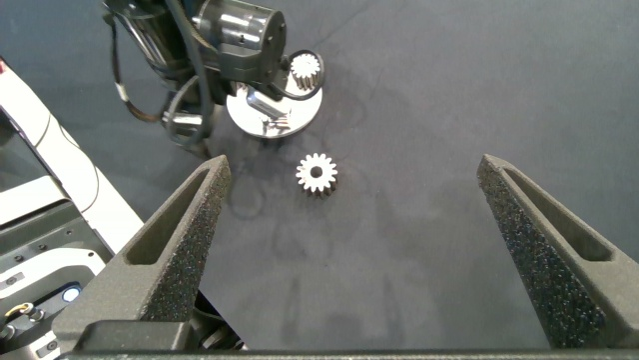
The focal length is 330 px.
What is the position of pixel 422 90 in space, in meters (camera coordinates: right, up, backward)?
(0.139, 0.126, -0.455)

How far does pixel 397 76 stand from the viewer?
0.466 metres

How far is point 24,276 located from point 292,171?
35.6cm

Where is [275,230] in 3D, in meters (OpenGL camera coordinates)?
(-0.061, -0.062, -0.404)

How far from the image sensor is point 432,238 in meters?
0.386

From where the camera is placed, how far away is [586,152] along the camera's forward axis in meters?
0.407

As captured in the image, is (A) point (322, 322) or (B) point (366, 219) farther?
(B) point (366, 219)

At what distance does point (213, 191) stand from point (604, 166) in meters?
0.483

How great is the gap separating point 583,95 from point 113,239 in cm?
66.8

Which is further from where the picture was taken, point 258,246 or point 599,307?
point 258,246

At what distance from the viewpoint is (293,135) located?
44.6cm

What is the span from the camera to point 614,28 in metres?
0.467

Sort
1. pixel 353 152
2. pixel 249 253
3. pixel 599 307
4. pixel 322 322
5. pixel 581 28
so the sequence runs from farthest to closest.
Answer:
pixel 581 28 > pixel 353 152 > pixel 249 253 > pixel 322 322 > pixel 599 307

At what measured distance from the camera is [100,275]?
7.4 centimetres

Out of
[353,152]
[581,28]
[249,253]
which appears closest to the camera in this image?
[249,253]

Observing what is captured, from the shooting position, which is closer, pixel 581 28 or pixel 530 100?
pixel 530 100

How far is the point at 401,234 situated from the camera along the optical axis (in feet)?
1.282

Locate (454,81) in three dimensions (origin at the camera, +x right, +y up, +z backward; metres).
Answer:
(0.184, 0.140, -0.456)

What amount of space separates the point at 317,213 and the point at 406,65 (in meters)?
0.254

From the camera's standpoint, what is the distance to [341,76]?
473mm

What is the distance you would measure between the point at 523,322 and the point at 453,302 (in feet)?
0.245

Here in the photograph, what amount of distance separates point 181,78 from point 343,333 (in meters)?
0.313

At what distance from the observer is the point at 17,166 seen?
0.482 meters
